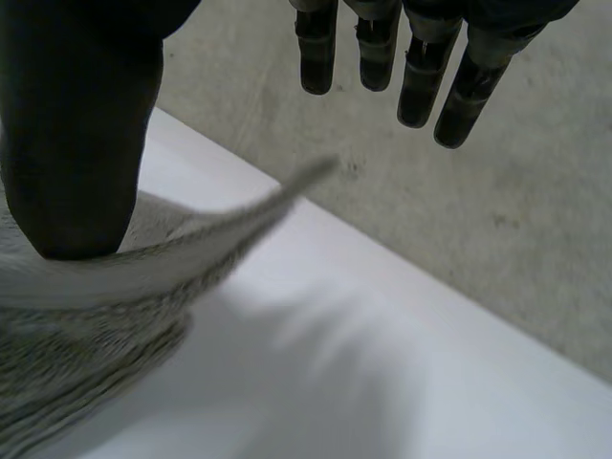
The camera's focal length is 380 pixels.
more distant of the spot at pixel column 357, row 119 / the spot at pixel column 573, row 199: the spot at pixel column 357, row 119
more distant of the spot at pixel column 352, row 91 / the spot at pixel column 538, row 47: the spot at pixel column 352, row 91
direct distance the spot at pixel column 564, row 164–the spot at pixel column 357, row 119: 26 centimetres
the spot at pixel column 494, row 193 z-depth: 46 centimetres
